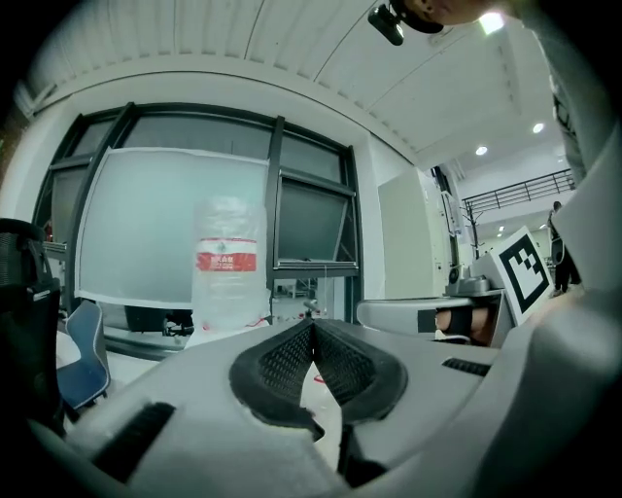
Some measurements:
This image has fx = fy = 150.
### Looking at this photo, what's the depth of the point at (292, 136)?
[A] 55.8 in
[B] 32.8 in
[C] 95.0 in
[A]

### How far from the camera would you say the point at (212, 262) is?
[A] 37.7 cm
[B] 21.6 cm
[A]

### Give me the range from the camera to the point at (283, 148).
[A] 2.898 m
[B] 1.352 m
[B]

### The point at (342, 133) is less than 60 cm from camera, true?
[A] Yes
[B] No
[B]

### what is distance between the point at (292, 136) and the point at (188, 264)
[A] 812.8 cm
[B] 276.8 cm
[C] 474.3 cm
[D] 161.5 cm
[D]

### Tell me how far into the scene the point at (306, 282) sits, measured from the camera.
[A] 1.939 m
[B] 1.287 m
[B]

